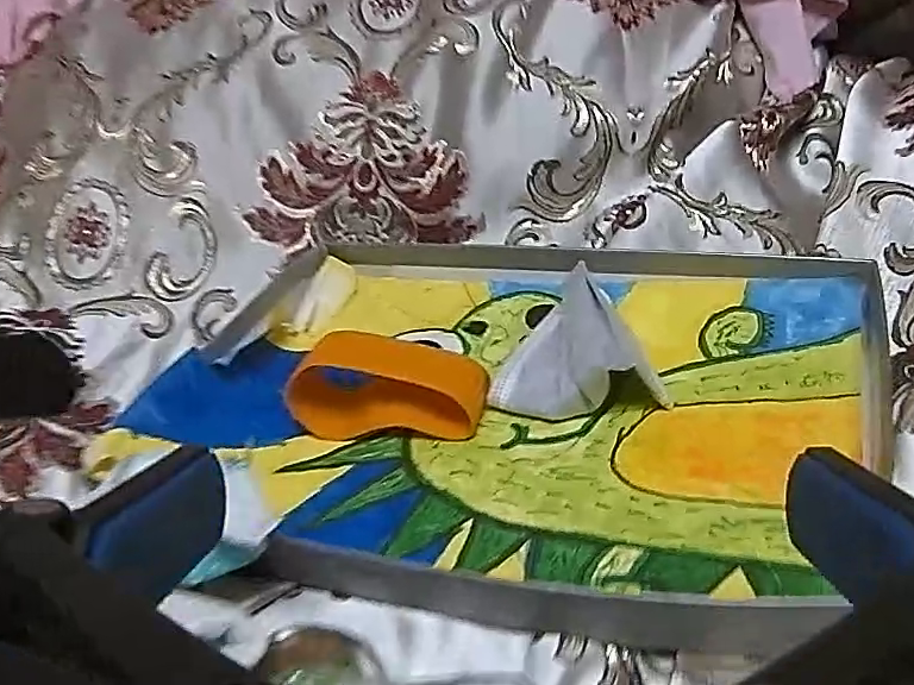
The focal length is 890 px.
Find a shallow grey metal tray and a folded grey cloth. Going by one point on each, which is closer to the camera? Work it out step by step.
Shallow grey metal tray: at (592, 604), depth ≈ 28.5 cm
Folded grey cloth: at (583, 354), depth ≈ 42.2 cm
Comparison: 28.5 < 42.2
Answer: shallow grey metal tray
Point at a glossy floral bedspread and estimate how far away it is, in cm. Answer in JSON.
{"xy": [379, 82], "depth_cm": 64.2}
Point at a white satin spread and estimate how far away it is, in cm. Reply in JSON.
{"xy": [210, 130], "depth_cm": 62.4}
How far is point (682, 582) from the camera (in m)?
0.32
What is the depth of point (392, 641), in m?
0.29
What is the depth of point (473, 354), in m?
0.49
